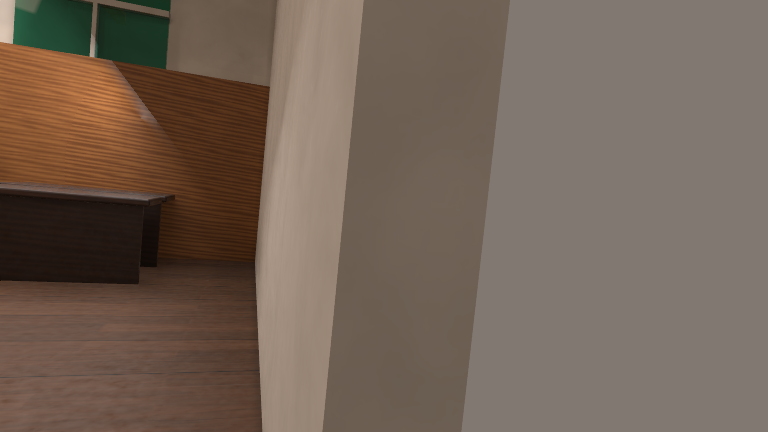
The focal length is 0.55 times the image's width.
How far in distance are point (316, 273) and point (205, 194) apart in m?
4.317

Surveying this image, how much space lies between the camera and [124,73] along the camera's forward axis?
14.075 feet

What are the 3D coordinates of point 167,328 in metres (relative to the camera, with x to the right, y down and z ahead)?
(-1.261, 0.655, 2.496)

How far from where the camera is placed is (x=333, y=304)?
54.5 cm

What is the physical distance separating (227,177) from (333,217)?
439.4cm

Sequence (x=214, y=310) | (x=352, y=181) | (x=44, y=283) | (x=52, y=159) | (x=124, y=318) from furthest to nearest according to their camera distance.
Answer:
(x=52, y=159) > (x=44, y=283) > (x=214, y=310) > (x=124, y=318) > (x=352, y=181)

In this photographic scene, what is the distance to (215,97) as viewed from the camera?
14.939 feet

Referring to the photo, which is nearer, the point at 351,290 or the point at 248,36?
the point at 351,290

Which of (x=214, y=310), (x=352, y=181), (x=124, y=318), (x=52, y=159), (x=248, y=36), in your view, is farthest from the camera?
(x=248, y=36)

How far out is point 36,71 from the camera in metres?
4.075

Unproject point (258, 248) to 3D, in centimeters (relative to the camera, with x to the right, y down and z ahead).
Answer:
(-114.7, 29.7, 391.7)

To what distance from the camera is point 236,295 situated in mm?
3353

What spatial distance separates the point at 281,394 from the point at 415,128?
795 mm

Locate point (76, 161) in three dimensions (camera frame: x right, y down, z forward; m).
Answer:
(-3.033, -0.538, 4.228)

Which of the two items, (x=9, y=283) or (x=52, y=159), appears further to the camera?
(x=52, y=159)

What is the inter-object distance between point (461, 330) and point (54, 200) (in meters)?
3.637

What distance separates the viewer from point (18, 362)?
190.1 cm

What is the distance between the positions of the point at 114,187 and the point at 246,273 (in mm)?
1637

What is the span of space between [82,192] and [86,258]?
0.523 meters

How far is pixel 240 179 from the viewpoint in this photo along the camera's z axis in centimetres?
469.2

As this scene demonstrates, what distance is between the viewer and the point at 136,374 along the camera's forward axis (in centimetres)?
190.0

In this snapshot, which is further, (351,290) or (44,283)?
(44,283)

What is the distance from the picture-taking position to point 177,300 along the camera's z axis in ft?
10.056
